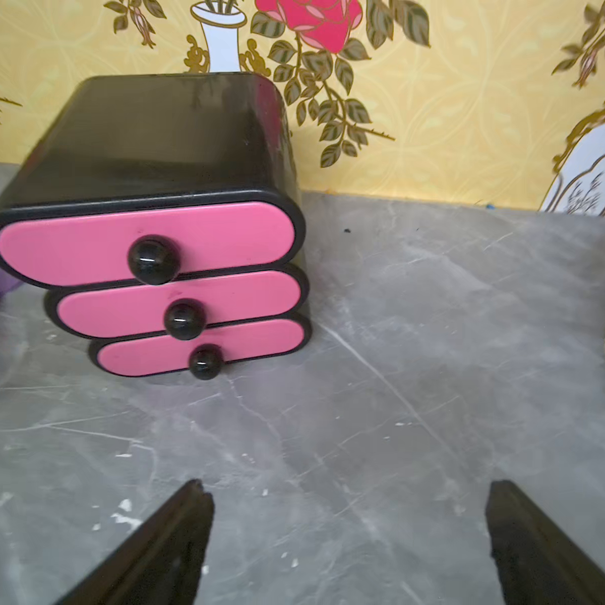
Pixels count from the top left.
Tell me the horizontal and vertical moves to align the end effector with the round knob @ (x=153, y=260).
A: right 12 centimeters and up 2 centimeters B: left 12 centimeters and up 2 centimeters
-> B
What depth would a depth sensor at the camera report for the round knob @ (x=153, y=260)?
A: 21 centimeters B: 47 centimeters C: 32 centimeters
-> A
